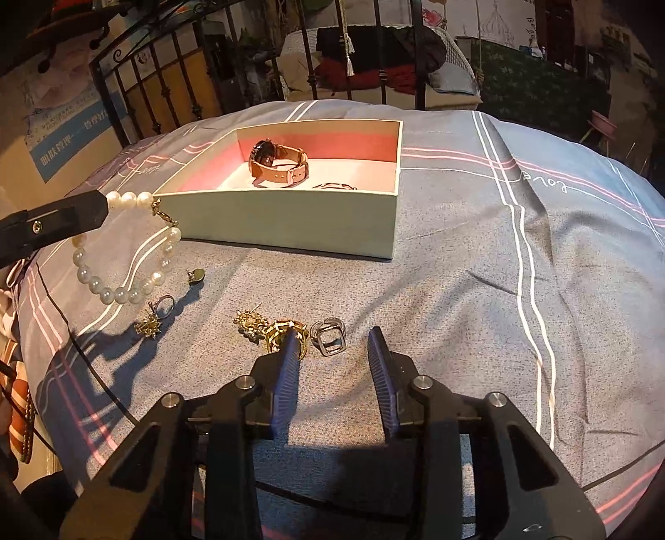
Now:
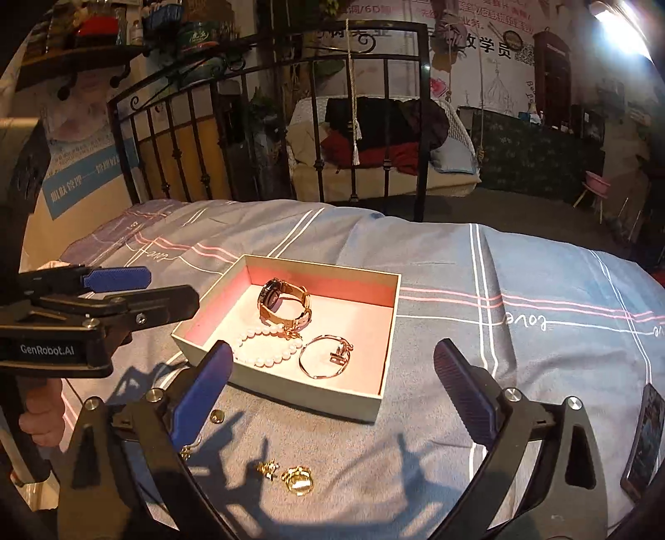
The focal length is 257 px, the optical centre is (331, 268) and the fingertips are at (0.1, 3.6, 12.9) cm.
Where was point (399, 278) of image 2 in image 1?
[401, 125]
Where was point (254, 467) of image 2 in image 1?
[235, 326]
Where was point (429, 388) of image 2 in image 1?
[452, 223]
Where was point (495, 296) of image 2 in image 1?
[507, 161]
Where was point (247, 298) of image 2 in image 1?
[241, 172]
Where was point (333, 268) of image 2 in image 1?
[329, 122]
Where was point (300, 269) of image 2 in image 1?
[294, 130]
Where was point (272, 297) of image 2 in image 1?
[265, 157]
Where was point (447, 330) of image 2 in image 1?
[460, 178]
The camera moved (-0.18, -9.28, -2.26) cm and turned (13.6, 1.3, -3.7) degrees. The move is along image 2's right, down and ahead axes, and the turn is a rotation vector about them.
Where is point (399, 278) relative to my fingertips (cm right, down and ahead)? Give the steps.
Same point in image 1: (401, 125)
Lens distortion: too large to triangulate
Estimated depth ~ 26.5 cm
Right of the camera ~ 7.2 cm
Down from the camera ~ 1.0 cm
Offset = (right, down, depth) - fingertips = (7.2, 1.0, 26.5) - (0.1, 3.6, 12.9) = (7.1, -2.6, 13.6) cm
Would the fingertips close on that exact spot? no
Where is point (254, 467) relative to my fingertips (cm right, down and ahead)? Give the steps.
Same point in image 1: (235, 326)
Lens distortion: too large to triangulate
Estimated depth ~ 14.7 cm
Right of the camera ~ -5.9 cm
Down from the camera ~ 15.4 cm
Offset = (right, down, depth) - fingertips = (-5.9, 15.4, 14.7) - (0.1, 3.6, 12.9) = (-6.0, 11.8, 1.8) cm
Would the fingertips close on that exact spot? no
